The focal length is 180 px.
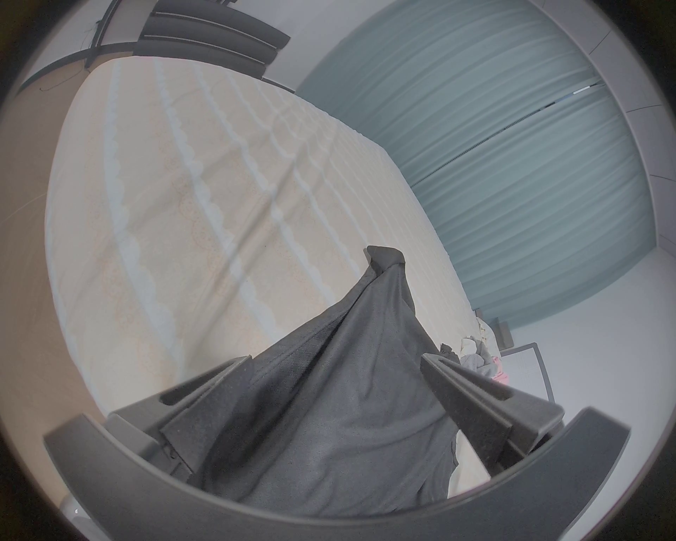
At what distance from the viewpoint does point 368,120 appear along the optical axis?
1.322 meters

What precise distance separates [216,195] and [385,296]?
9.71 inches

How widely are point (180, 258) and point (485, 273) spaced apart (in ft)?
6.146

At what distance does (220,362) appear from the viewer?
10.5cm

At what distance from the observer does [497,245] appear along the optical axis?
1.203 meters

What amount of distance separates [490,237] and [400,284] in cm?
148.4

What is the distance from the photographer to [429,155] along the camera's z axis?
47.88 inches

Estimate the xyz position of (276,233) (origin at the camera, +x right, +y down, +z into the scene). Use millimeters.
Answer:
(-64, -39, 184)

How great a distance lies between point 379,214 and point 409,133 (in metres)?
1.356

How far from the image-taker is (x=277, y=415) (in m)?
0.109

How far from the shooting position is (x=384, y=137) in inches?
52.29

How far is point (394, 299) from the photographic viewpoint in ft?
0.952

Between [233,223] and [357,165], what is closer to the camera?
[233,223]

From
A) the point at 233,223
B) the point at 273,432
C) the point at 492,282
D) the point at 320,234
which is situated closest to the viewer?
the point at 273,432

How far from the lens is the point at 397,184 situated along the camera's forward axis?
0.808m

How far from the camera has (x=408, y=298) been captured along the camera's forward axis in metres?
0.321

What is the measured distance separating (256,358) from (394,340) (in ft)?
0.657

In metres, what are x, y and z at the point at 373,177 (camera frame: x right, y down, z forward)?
(0.115, -0.298, 0.543)

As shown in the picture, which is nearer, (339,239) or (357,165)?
(339,239)

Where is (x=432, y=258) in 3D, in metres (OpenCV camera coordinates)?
(0.379, -0.047, 0.680)

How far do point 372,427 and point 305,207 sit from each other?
0.282 metres

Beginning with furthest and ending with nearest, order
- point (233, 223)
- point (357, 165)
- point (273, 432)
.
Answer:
point (357, 165), point (233, 223), point (273, 432)
